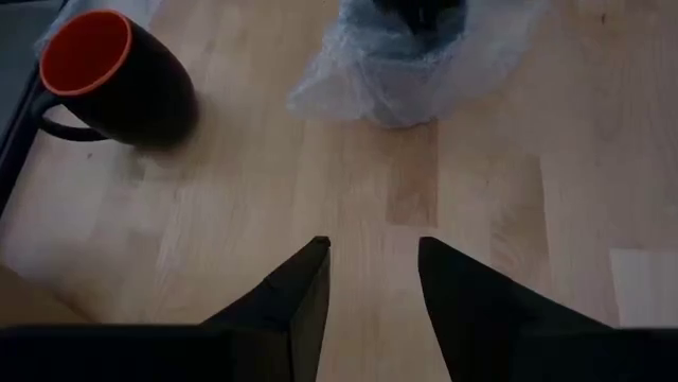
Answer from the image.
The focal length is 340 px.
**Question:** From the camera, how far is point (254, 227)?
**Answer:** About 31.8cm.

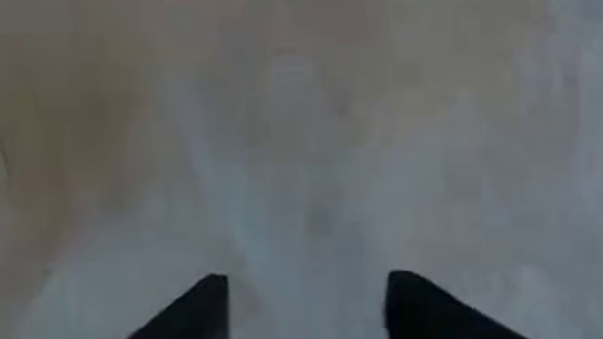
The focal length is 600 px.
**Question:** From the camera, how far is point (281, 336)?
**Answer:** About 19.9cm.

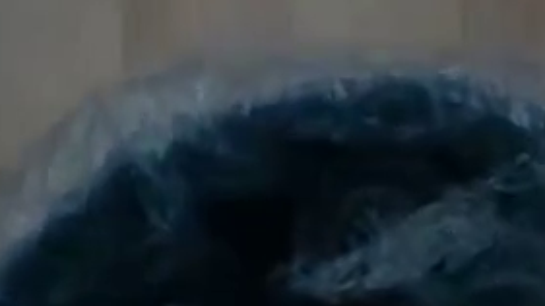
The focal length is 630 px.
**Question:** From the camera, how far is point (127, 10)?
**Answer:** About 14.6cm.

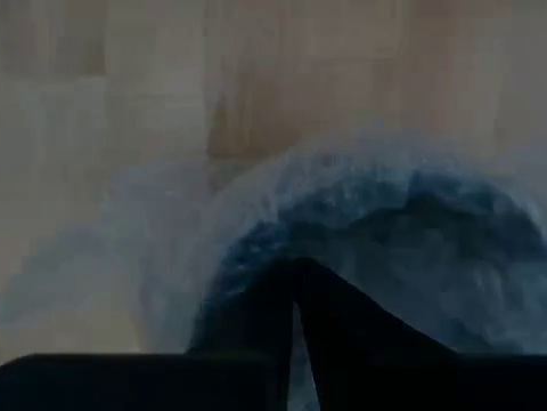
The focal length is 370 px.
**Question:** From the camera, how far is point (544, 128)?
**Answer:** About 16.8cm.

